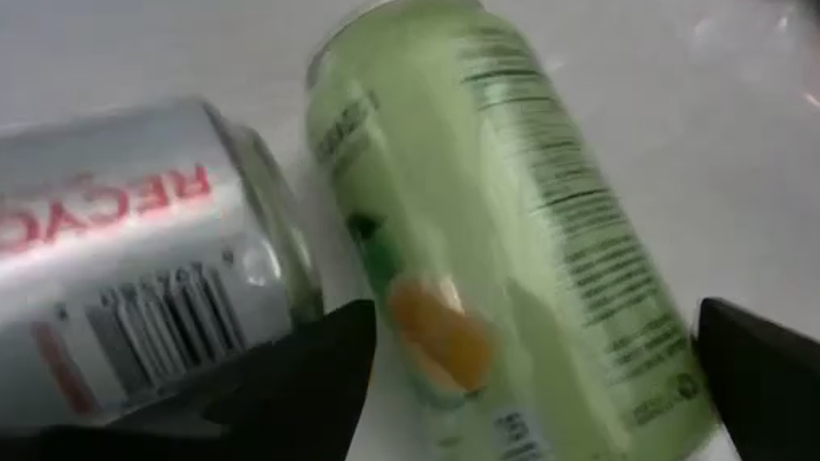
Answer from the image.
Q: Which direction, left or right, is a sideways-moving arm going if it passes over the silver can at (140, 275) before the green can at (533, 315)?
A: Right
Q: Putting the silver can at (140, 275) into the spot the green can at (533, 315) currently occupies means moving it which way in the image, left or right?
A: Right
